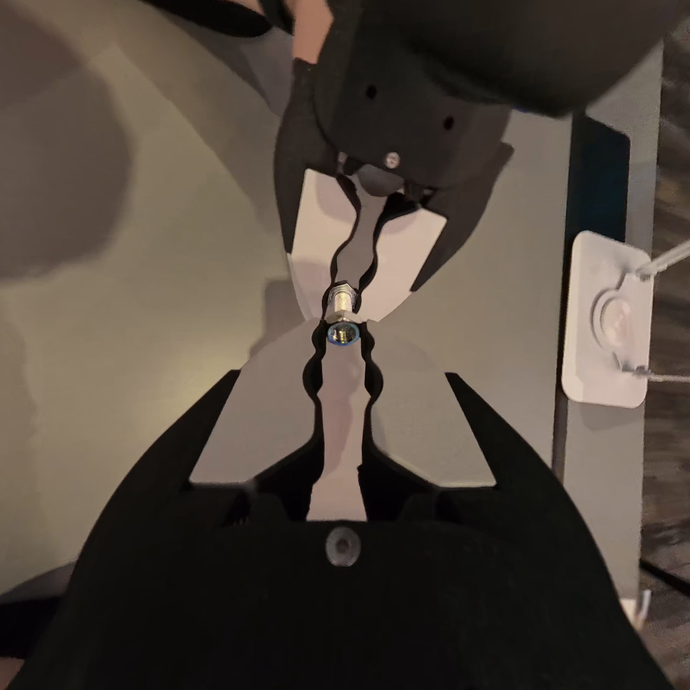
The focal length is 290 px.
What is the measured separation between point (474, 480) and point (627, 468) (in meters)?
0.524

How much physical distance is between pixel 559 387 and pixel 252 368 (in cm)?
41.6

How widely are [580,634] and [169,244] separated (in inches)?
11.63

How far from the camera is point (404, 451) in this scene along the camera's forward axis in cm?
6.9

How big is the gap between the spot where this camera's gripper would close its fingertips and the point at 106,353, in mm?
204

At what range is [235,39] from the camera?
0.852ft

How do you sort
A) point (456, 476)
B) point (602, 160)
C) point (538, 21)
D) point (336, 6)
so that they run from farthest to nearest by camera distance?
point (602, 160)
point (336, 6)
point (456, 476)
point (538, 21)

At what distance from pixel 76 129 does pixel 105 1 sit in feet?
0.354

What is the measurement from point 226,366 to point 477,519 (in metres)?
0.235

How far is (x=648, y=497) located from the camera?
1.536 m

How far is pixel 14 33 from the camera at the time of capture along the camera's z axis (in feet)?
0.696

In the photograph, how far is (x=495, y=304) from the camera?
343 mm

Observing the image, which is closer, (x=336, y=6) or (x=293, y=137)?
(x=336, y=6)

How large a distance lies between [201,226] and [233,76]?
141 millimetres

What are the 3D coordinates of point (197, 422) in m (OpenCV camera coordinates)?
(-0.038, 0.020, 0.075)

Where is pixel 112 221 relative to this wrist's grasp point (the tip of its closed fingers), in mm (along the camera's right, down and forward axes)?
(-183, -87, 86)

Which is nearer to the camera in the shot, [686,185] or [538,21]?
[538,21]

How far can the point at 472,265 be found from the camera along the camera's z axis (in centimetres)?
33.4

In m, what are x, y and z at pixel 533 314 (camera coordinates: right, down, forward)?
(0.234, -0.038, 0.360)

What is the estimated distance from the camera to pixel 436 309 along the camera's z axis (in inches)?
12.53

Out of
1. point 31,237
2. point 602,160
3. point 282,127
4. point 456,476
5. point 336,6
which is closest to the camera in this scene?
point 456,476

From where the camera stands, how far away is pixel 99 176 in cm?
22.7

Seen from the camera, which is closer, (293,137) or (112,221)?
(293,137)

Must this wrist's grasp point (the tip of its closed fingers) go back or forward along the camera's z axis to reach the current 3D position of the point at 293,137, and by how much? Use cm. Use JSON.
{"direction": "back", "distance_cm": 2.7}

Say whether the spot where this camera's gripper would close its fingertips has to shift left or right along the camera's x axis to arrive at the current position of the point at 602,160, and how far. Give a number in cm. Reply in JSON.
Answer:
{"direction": "right", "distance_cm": 36.1}

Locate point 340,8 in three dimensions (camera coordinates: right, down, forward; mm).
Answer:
(-2, -106, 91)

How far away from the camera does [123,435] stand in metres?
0.228
